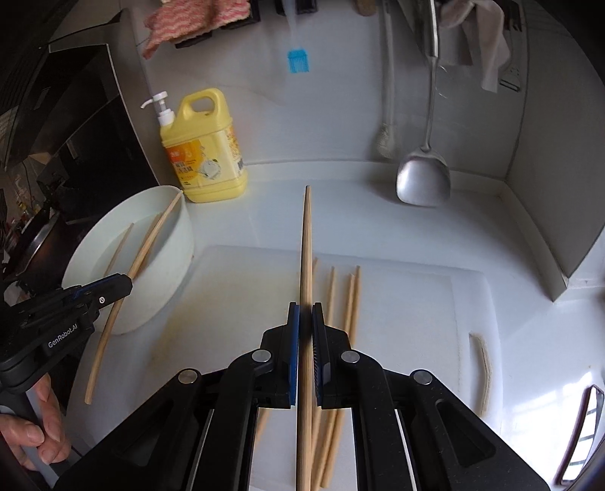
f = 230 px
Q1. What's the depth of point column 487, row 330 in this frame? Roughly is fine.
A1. 19 cm

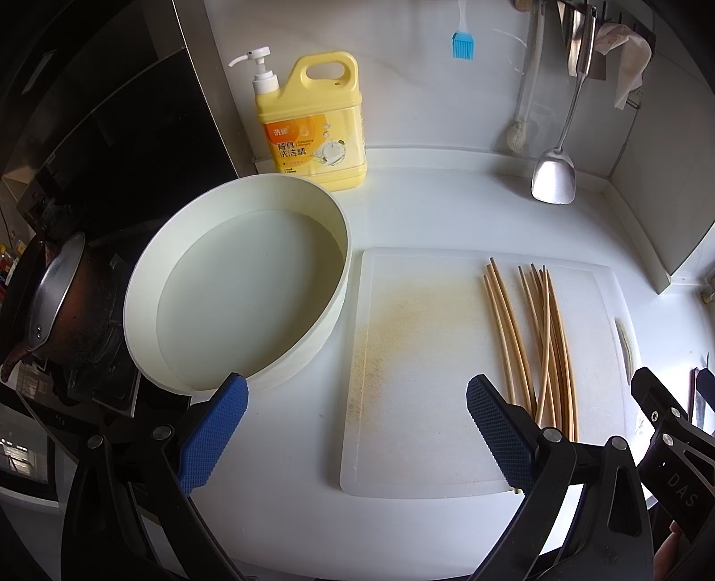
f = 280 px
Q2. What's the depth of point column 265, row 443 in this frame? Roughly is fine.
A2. 24 cm

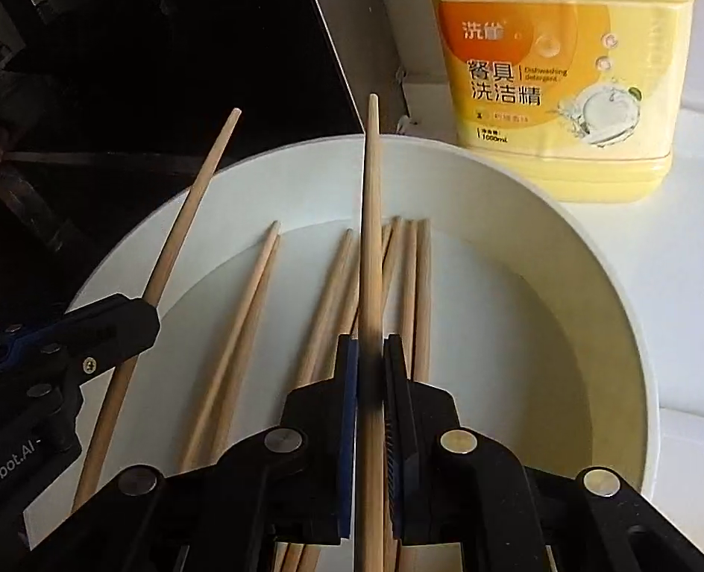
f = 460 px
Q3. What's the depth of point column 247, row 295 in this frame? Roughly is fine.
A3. 27 cm

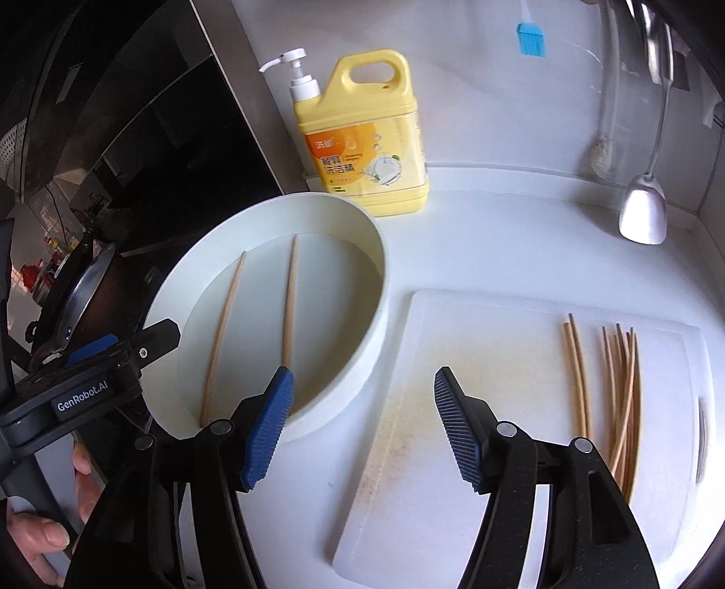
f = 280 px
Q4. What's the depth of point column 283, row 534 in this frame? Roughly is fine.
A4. 17 cm

